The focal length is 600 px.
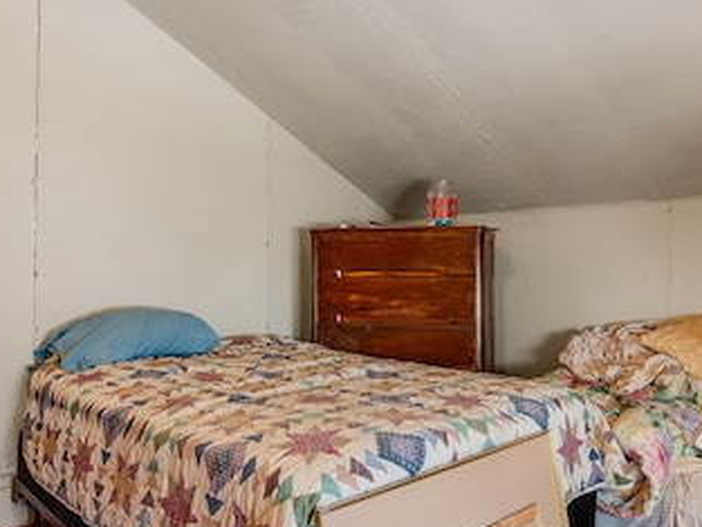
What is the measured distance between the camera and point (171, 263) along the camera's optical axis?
10.4ft

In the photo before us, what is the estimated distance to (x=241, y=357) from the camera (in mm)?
2754

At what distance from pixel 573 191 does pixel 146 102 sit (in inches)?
87.1

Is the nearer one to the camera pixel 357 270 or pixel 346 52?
pixel 346 52

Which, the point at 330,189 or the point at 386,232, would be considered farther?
the point at 330,189

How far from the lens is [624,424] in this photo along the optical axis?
211 centimetres

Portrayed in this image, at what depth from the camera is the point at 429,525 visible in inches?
54.1

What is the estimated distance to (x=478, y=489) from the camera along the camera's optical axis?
1.50m

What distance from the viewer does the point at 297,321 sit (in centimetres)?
370

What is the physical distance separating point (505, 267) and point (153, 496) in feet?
7.89

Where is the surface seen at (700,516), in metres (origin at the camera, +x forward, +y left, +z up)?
(1.97, -1.21, -0.88)

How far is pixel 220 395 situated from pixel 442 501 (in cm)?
87

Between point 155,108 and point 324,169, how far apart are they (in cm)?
105

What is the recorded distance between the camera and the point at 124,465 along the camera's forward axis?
1.83 metres

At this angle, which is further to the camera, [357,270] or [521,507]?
[357,270]

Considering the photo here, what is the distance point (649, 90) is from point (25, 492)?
2.94 meters

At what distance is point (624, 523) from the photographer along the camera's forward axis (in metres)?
2.15

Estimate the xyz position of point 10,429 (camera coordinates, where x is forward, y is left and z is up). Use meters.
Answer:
(2.69, 1.42, -0.70)

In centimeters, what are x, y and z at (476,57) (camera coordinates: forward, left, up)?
(242, -53, 85)

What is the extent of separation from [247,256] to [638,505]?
2296mm

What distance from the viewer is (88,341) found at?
2.57 meters

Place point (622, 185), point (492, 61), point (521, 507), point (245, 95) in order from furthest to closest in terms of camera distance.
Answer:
point (245, 95) → point (622, 185) → point (492, 61) → point (521, 507)

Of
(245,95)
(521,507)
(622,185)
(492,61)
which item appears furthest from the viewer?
(245,95)
